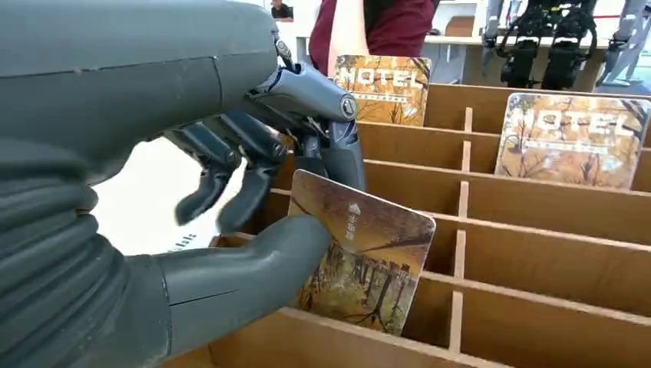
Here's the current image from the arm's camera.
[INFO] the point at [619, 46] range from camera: 1.56 metres.
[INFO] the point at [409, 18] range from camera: 0.67 metres.
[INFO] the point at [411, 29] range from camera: 0.67 metres.
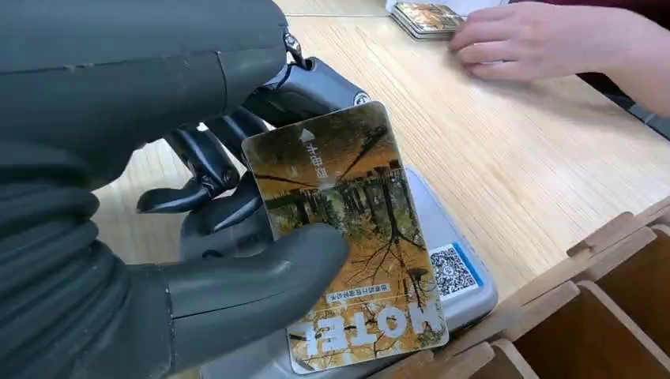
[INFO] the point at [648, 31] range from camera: 0.27 metres.
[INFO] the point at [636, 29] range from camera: 0.27 metres.
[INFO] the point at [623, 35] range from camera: 0.27 metres.
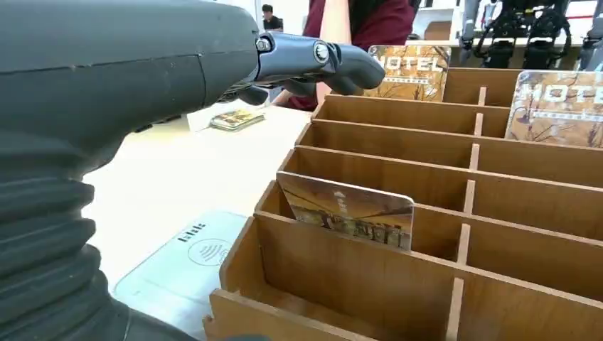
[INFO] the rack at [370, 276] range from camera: 0.14 metres.
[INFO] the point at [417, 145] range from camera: 0.18 metres.
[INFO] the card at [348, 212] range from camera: 0.13 metres.
